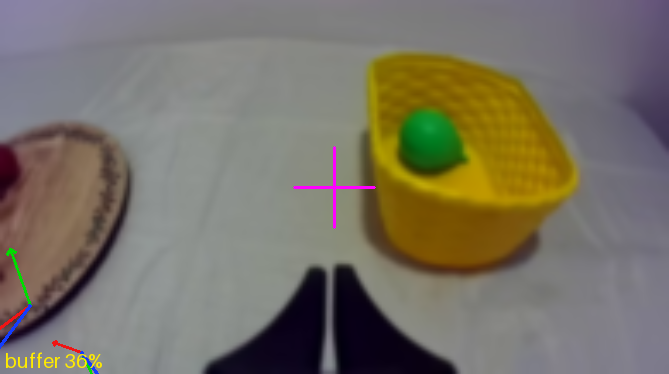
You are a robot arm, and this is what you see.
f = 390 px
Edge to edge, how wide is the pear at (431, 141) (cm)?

6.6

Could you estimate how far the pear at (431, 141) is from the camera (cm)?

37.6

